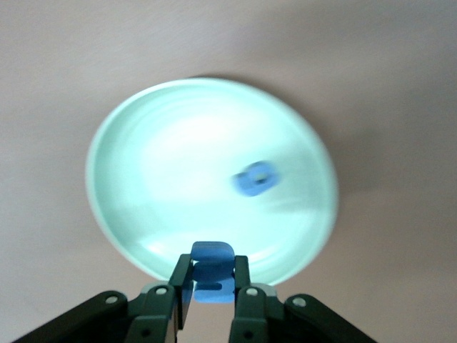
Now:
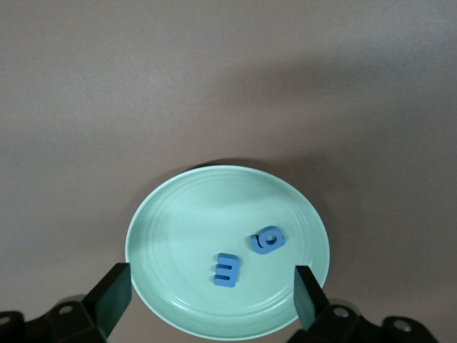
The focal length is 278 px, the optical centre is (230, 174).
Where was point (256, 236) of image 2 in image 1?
[242, 174]
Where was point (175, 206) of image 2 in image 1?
[142, 142]
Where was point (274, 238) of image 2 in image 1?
[264, 177]
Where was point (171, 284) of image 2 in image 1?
[152, 232]
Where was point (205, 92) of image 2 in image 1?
out of view
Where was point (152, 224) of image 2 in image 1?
[120, 164]
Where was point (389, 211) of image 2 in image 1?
[417, 137]
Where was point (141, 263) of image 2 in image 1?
[115, 208]
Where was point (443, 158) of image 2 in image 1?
out of view
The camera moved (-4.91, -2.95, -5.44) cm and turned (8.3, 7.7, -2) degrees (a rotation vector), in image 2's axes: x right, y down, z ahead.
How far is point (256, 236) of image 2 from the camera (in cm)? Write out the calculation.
In image 1: (242, 174)
Lens distortion: small
With the camera's turn undone = (242, 174) rotated by (-8.3, -7.7, 2) degrees = (204, 214)
Shift in x = 204 - 256 = -52 px
Pixels from centre = 204 - 230 = -26 px
Depth = (focal length × move right - pixels from centre × move ahead) / shift = (278 × (-4.91) - (-26) × (-5.44)) / (-52) = (-1364.98 - 141.44) / (-52) = -1506.42 / (-52) = 29.0 cm
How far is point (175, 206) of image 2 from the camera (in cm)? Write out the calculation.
In image 1: (142, 142)
Lens distortion: small
With the camera's turn undone = (142, 142) rotated by (-8.3, -7.7, 2) degrees = (100, 178)
Shift in x = 100 - 175 = -75 px
Pixels from centre = 100 - 230 = -130 px
Depth = (focal length × move right - pixels from centre × move ahead) / shift = (278 × (-4.91) - (-130) × (-5.44)) / (-75) = (-1364.98 - 707.2) / (-75) = -2072.18 / (-75) = 27.6 cm
